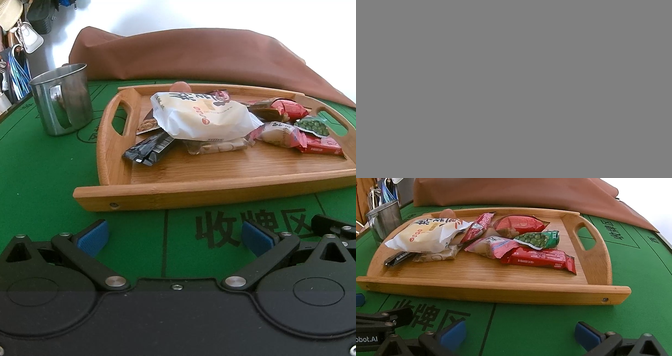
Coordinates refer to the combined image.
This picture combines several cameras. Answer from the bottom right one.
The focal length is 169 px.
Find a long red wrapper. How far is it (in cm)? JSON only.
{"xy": [540, 257], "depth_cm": 20.5}
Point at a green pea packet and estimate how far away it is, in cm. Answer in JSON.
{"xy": [537, 239], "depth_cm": 21.4}
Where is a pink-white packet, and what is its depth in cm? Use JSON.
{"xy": [491, 245], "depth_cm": 20.4}
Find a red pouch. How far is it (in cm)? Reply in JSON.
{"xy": [520, 225], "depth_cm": 23.9}
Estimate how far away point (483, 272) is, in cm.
20.5
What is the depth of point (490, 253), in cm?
21.1
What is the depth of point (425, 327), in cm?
15.3
